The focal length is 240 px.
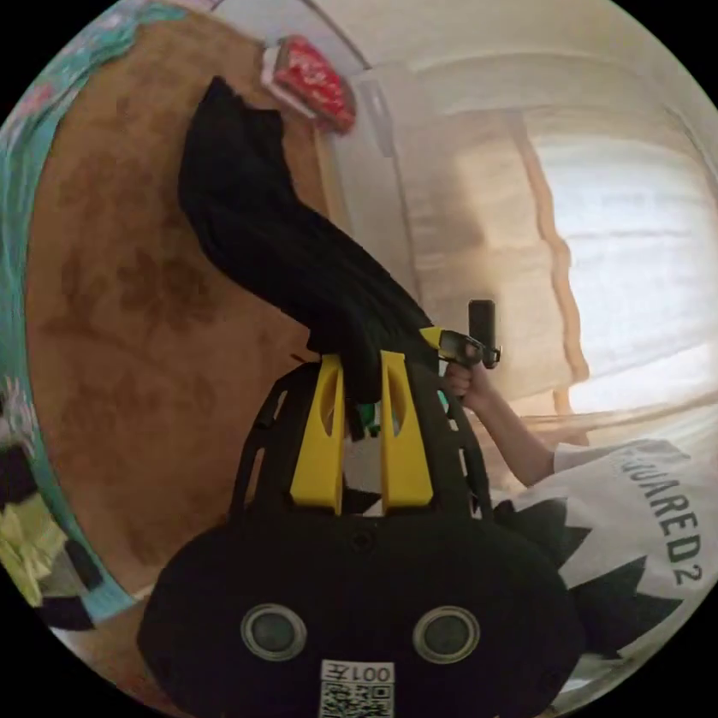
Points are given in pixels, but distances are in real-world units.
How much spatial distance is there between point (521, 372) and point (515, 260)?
18.83 inches

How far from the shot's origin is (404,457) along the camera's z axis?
2.89 inches

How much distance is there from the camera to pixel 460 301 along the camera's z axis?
931 mm

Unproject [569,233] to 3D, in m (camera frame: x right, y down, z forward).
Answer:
(0.861, -0.517, 0.679)

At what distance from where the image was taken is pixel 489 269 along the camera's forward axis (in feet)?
2.819

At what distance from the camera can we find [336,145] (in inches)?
35.81

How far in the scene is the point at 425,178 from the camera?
0.843 metres

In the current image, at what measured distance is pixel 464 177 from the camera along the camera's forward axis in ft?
2.582

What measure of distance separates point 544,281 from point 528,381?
0.435 m

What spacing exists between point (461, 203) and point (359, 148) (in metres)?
0.554

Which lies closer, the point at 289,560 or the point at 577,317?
the point at 289,560

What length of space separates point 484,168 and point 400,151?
15.07 inches

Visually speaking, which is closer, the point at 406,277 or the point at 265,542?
the point at 265,542

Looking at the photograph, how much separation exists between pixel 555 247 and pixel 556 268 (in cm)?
8.6

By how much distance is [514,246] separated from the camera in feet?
2.611

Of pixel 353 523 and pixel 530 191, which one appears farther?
pixel 530 191

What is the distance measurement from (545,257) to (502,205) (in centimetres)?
27.4

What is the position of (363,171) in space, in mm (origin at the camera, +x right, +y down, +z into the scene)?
(14, -857, 914)

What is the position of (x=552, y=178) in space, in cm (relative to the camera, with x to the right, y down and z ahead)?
(79.7, -75.0, 62.8)

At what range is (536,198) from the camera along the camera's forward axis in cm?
69.5

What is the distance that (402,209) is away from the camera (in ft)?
2.988
